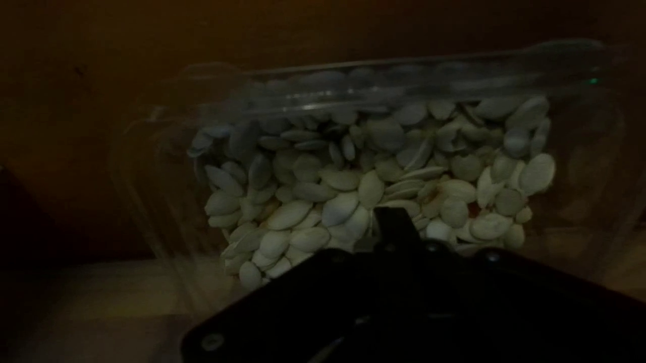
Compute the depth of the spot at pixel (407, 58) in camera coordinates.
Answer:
That's 16.6 centimeters.
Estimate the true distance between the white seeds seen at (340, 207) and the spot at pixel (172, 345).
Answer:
Roughly 12.3 centimeters.
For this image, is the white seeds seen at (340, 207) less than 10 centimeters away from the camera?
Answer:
No
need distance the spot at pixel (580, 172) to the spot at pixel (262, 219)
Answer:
Somewhere around 17.2 centimeters.
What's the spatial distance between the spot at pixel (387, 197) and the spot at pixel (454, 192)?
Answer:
3.0 centimeters
